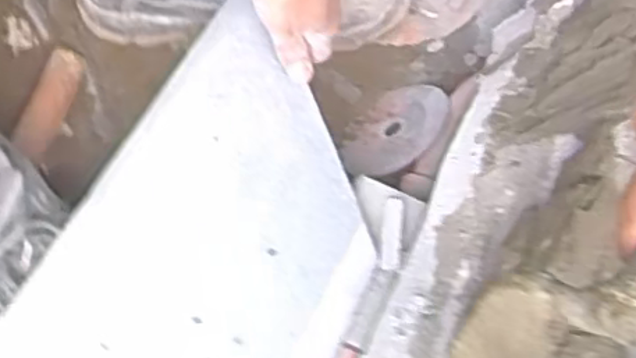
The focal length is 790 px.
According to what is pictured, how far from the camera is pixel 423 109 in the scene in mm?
666

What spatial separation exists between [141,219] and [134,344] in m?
0.09

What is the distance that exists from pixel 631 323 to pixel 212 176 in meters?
0.33

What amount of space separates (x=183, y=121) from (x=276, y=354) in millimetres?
194

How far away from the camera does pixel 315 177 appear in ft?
1.87

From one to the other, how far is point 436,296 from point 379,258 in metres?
0.06

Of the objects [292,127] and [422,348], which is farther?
[292,127]

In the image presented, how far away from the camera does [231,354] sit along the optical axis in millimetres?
512

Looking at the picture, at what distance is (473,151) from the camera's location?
552 mm

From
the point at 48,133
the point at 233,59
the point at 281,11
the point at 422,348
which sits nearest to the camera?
the point at 422,348

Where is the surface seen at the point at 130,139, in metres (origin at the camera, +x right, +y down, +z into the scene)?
(-0.137, -0.029, 0.599)

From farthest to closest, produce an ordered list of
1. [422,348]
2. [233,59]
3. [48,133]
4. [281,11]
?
[48,133]
[233,59]
[281,11]
[422,348]

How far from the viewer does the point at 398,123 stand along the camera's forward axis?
2.209 feet

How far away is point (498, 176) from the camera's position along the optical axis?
1.764 feet

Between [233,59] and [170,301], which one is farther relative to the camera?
[233,59]

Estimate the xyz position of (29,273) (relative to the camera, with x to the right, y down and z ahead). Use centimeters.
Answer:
(-19.3, 6.3, 56.2)

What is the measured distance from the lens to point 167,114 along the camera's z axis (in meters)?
0.61

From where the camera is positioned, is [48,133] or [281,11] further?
[48,133]

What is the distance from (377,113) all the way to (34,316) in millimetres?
319

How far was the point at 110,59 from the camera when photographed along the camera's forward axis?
2.560ft

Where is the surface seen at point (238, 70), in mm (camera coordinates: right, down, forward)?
(-61, -84, 619)

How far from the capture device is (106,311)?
0.53 m

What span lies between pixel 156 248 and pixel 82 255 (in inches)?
1.92
